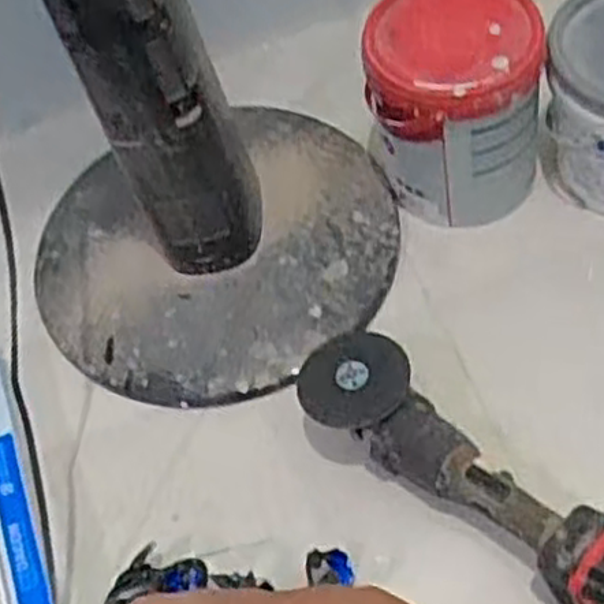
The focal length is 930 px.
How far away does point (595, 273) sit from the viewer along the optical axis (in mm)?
932

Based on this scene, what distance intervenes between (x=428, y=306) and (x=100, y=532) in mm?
385

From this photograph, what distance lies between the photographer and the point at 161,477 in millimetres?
919

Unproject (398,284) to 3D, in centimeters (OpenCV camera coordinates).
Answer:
(10.1, -1.7, 97.0)

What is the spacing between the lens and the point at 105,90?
827 millimetres

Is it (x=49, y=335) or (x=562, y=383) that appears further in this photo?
(x=49, y=335)

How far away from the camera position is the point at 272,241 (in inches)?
39.49

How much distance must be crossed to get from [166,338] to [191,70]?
273mm

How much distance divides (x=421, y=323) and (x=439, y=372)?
6.3 cm

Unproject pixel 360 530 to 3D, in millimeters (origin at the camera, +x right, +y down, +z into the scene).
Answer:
(54, 213, 857)

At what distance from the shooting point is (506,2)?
90.3 cm

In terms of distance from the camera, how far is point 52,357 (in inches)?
38.39

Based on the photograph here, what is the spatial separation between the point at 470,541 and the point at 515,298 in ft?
0.855

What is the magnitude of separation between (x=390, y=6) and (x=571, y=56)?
0.606 ft

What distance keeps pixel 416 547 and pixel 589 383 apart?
251 mm

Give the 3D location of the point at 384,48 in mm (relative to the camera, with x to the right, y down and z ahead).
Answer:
(83, -242, 918)

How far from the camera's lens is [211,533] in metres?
0.882

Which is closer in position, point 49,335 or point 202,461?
point 202,461

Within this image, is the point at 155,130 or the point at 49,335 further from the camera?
the point at 49,335

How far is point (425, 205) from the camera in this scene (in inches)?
40.34

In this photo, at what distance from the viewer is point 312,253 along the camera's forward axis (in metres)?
1.000
